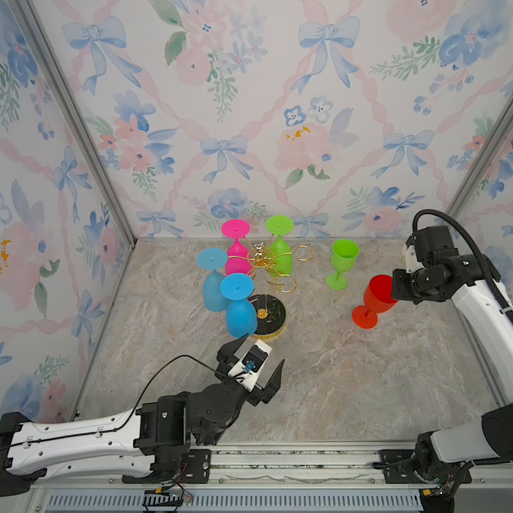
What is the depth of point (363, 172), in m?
1.05
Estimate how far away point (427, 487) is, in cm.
73.5
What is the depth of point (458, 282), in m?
0.52
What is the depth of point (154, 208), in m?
1.16
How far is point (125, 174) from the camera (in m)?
1.04
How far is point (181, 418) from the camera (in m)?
0.53
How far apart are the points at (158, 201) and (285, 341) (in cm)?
66.2
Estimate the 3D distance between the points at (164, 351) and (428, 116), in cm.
102.1
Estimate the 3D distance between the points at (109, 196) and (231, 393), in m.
0.84
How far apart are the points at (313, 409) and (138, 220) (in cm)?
89.2
